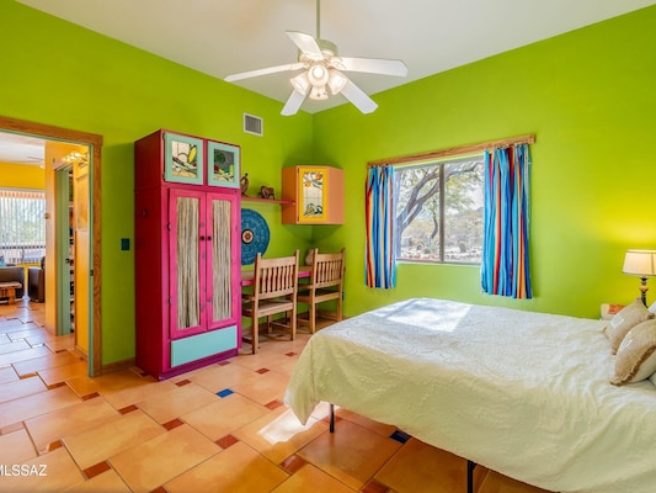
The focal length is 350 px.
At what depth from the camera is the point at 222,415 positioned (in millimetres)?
2388

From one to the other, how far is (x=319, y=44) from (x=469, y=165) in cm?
222

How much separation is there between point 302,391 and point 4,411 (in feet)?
6.92

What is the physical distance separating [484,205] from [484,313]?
125cm

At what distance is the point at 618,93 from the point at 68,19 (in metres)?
4.44

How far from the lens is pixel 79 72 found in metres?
2.96

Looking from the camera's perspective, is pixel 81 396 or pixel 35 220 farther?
pixel 35 220

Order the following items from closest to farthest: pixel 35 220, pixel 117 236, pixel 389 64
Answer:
1. pixel 389 64
2. pixel 117 236
3. pixel 35 220

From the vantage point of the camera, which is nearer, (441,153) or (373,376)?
(373,376)

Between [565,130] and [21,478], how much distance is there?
4.36 m

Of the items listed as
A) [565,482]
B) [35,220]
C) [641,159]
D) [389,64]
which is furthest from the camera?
[35,220]

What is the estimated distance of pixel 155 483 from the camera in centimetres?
175

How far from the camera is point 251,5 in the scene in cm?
264

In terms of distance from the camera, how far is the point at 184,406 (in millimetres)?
2536

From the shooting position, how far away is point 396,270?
13.6 ft

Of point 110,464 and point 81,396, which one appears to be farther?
point 81,396

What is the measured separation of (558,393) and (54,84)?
152 inches

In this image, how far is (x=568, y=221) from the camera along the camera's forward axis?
2.99 meters

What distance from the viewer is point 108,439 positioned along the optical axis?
2.13 metres

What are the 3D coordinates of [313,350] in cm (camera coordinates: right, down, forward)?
(-8, 62, 208)

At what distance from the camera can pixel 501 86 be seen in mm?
3297

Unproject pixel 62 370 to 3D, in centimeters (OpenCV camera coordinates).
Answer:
(-234, 109, 317)

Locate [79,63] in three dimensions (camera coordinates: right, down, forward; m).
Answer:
(-2.04, -1.50, 2.95)
